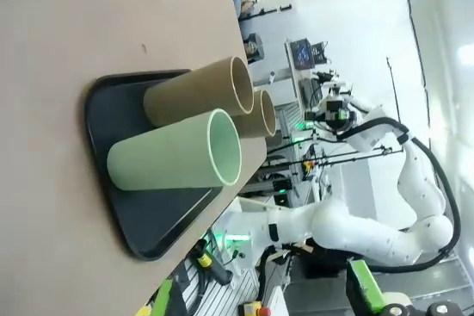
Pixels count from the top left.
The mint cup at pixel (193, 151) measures 7.1 centimeters across.
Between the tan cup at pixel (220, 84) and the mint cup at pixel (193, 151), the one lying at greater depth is the tan cup.
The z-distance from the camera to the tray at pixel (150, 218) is 42.8 centimeters.
